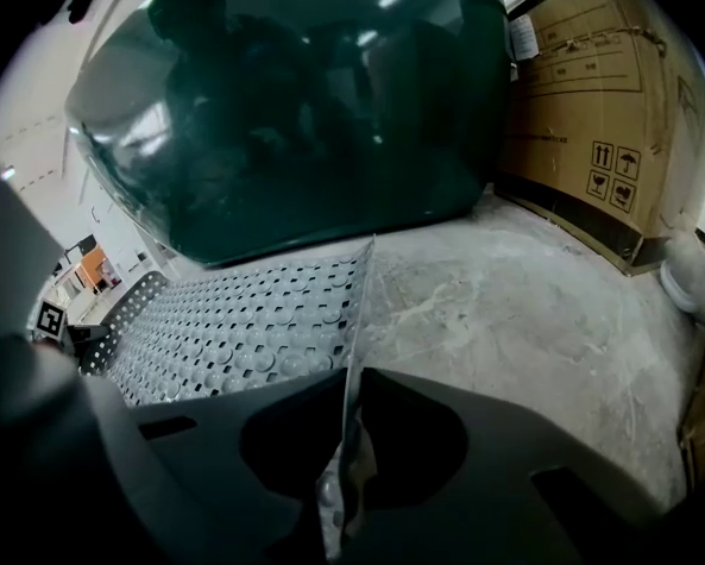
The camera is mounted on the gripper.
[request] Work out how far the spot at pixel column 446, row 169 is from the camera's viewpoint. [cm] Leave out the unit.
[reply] 24.7
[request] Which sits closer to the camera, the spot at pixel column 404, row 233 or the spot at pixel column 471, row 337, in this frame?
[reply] spot at pixel column 471, row 337
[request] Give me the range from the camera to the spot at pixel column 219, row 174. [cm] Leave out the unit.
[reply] 22.3
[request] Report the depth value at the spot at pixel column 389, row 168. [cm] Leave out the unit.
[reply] 24.4
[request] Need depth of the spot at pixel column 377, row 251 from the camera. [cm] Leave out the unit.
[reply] 27.7
